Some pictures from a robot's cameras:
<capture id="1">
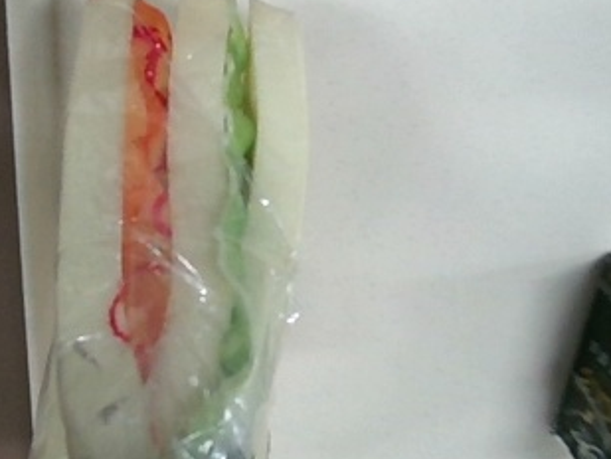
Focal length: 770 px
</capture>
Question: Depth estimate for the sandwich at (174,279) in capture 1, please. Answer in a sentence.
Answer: The range from the camera to the sandwich at (174,279) in capture 1 is 0.133 m.

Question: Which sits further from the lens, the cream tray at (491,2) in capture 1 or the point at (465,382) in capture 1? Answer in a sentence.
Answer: Of the point at (465,382) in capture 1 and the cream tray at (491,2) in capture 1, the more remote from the camera is the point at (465,382) in capture 1.

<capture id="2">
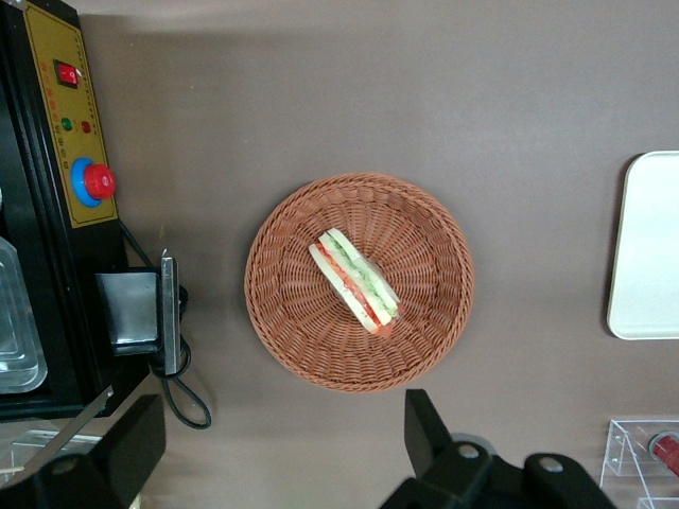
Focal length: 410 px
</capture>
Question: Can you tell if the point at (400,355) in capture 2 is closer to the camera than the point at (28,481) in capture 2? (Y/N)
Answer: N

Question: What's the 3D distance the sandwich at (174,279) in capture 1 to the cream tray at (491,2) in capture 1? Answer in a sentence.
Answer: The estimated distance from the cream tray at (491,2) in capture 1 to the sandwich at (174,279) in capture 1 is 0.144 m.

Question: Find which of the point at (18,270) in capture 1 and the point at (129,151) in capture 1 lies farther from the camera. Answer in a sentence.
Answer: Between the point at (18,270) in capture 1 and the point at (129,151) in capture 1, the more distant from the lens is the point at (18,270) in capture 1.

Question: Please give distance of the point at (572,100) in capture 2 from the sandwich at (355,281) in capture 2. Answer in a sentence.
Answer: The direct distance between the point at (572,100) in capture 2 and the sandwich at (355,281) in capture 2 works out to 0.371 m.

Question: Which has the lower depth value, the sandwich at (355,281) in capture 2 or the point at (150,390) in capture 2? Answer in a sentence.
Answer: In the depth comparison of the sandwich at (355,281) in capture 2 and the point at (150,390) in capture 2, the closer one is the sandwich at (355,281) in capture 2.

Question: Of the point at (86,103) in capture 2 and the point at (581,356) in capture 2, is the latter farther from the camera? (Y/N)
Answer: Y

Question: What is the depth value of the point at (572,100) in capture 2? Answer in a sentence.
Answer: The distance from the camera to the point at (572,100) in capture 2 is 0.533 m.

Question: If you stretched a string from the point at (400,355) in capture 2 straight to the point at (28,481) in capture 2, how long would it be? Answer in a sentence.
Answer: The distance of the point at (400,355) in capture 2 from the point at (28,481) in capture 2 is about 0.511 m.

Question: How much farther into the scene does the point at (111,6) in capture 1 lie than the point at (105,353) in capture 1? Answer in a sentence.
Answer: The point at (111,6) in capture 1 is more remote from the camera than the point at (105,353) in capture 1 by 0.035 m.

